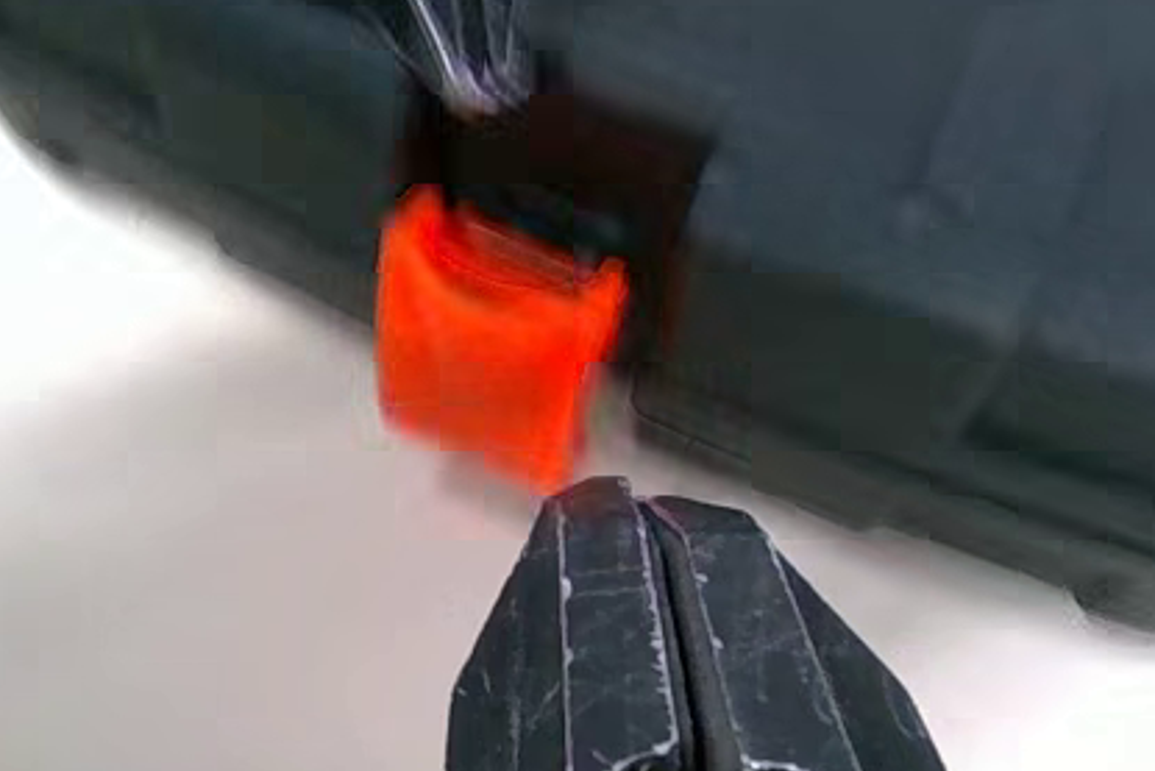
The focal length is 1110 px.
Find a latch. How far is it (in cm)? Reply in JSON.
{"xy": [494, 335], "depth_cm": 12.8}
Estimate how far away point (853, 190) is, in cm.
11.5
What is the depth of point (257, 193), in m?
0.153
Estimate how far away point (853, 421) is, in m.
0.131
